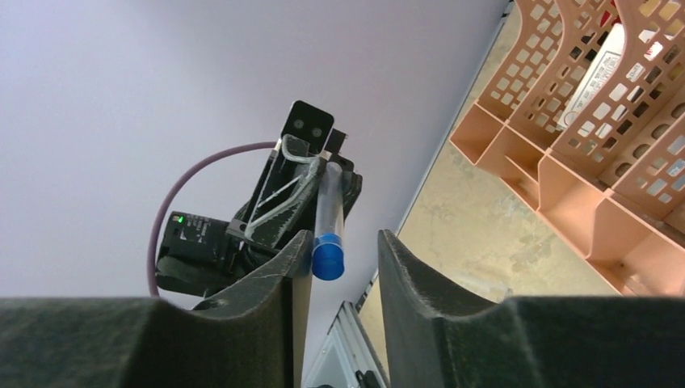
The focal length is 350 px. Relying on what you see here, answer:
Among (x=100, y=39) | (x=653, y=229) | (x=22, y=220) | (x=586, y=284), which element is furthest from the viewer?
(x=22, y=220)

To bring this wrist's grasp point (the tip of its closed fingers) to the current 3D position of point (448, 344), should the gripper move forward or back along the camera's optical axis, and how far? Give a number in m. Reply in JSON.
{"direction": "back", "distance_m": 0.100}

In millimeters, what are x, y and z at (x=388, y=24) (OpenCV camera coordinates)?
(71, -320, 638)

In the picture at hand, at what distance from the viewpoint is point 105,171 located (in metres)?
0.588

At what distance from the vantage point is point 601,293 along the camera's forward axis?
13.91 inches

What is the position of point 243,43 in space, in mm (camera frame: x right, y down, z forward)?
(-177, -262, 583)

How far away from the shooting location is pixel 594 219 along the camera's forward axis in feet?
1.000

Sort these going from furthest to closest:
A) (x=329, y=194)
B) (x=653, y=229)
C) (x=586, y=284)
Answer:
(x=586, y=284), (x=653, y=229), (x=329, y=194)

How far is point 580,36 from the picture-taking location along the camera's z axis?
0.378m

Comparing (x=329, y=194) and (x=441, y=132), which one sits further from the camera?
(x=441, y=132)

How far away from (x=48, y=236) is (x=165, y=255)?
0.484m

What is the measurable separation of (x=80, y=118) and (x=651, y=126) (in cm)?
76.5

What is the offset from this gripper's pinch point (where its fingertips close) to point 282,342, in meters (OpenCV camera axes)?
(-0.012, 0.014, -0.077)

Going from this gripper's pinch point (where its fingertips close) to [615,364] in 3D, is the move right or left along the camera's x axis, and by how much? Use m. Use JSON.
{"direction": "right", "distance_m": 0.025}

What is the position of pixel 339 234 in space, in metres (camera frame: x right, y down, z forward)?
(-0.004, 0.014, 0.147)

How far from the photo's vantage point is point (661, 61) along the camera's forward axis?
0.321m

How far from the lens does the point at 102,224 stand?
614mm

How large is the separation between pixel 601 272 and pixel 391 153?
45.8 centimetres

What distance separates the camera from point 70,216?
59.6 cm

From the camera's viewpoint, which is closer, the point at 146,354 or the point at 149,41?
the point at 146,354

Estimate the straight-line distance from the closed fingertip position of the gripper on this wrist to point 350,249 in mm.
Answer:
634

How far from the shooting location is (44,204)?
22.76 inches

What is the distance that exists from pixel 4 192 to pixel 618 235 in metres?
0.839

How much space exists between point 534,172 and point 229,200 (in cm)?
51.0

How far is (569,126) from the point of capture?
34.6 cm

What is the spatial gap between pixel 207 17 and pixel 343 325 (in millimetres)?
660

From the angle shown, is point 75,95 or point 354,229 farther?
point 354,229
